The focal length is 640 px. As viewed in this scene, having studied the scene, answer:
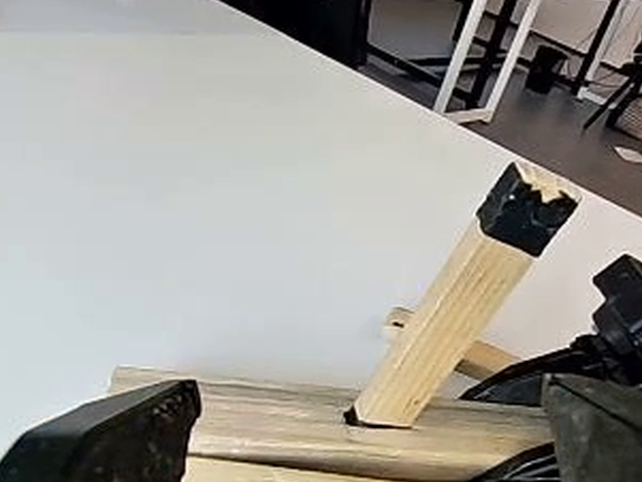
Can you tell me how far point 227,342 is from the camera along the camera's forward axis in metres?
0.311

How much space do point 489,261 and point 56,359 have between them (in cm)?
18.4

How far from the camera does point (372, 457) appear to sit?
0.237 m

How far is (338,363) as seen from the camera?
0.317 meters

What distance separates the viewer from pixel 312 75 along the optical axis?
73.6 cm

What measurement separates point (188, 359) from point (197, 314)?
0.116ft

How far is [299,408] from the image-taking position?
0.248 meters

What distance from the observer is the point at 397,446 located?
243 millimetres

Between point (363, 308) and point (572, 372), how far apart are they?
0.411 feet

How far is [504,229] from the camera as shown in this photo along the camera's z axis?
0.708ft

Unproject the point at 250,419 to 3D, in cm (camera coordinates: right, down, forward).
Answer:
(-2.7, 6.7, 23.7)

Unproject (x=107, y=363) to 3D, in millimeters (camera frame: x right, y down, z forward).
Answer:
(-92, 53, 279)

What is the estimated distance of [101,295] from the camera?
32.0cm

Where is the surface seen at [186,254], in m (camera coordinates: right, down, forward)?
(-0.075, 0.009, 0.368)

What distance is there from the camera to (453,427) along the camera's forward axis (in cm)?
25.7

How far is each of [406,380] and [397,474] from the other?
37mm

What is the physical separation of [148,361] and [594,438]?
0.781ft
